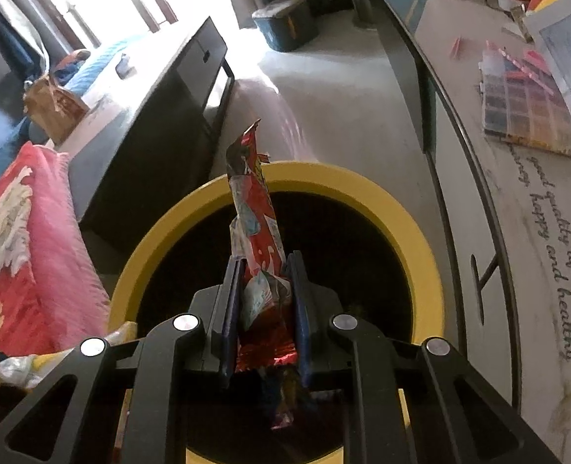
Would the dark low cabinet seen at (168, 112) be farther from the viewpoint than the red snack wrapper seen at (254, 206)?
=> Yes
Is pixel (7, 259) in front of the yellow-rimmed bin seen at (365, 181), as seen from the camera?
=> No
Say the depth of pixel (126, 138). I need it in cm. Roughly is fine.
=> Around 66 cm.
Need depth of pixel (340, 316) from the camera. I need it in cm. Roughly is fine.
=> That's 8 cm.
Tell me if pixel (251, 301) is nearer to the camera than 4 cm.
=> No
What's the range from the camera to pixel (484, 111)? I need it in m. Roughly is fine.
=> Roughly 0.28 m from the viewpoint.
